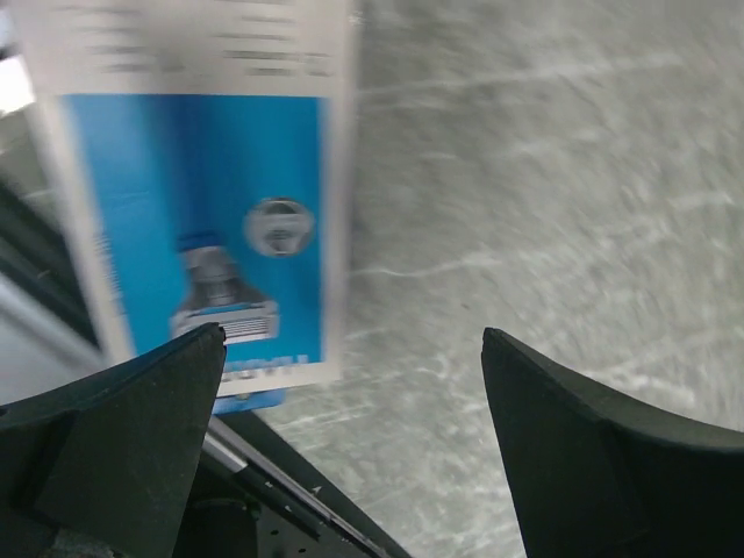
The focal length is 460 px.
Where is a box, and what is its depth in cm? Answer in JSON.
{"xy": [194, 121], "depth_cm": 16.8}
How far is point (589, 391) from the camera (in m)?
0.092
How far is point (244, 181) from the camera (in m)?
0.184
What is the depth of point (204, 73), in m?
0.160
